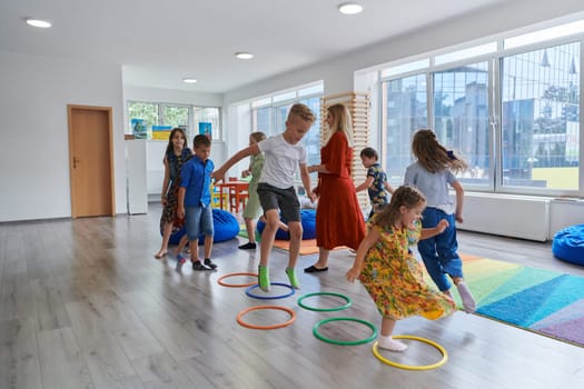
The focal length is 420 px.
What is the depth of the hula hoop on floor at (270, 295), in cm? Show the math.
Opposite edges: (245, 292), (294, 290)
Actual size ≈ 36.3 cm
Apparent size = √((294 − 245)² + (292 − 290)²) = 49 px
Distance from the camera = focal length × actual size ÷ apparent size = 420 × 36.3 ÷ 49 = 311.1 cm
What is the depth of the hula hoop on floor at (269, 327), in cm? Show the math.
Opposite edges: (235, 317), (296, 317)
Actual size ≈ 37.2 cm
Apparent size = 296 − 235 = 61 px
Distance from the camera = focal length × actual size ÷ apparent size = 420 × 37.2 ÷ 61 = 256.1 cm
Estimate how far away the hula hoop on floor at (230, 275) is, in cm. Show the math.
Opposite edges: (217, 278), (256, 278)
Actual size ≈ 31.5 cm
Apparent size = 256 − 217 = 39 px
Distance from the camera = focal length × actual size ÷ apparent size = 420 × 31.5 ÷ 39 = 339.2 cm
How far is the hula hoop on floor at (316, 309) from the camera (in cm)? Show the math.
Opposite edges: (297, 301), (351, 301)
Actual size ≈ 36.9 cm
Apparent size = 351 − 297 = 54 px
Distance from the camera = focal length × actual size ÷ apparent size = 420 × 36.9 ÷ 54 = 287.0 cm
